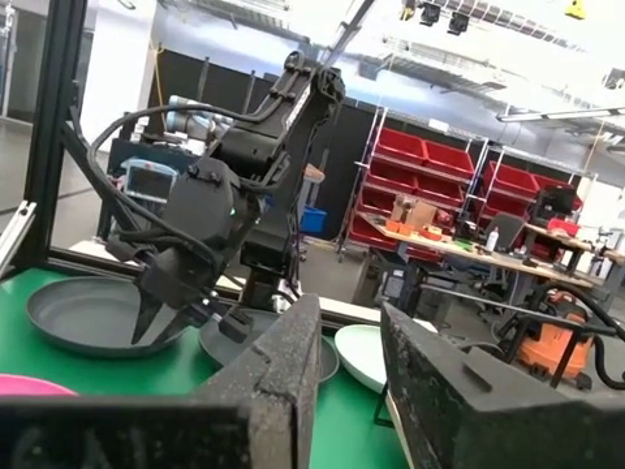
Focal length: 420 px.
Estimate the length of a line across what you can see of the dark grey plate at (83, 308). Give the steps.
Actual size ≈ 16.1 cm
Opposite edges: (30, 317), (172, 317)
Apparent size = 172 − 30 = 142 px
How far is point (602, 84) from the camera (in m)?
3.749
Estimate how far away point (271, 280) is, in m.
0.684
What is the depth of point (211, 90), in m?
3.519
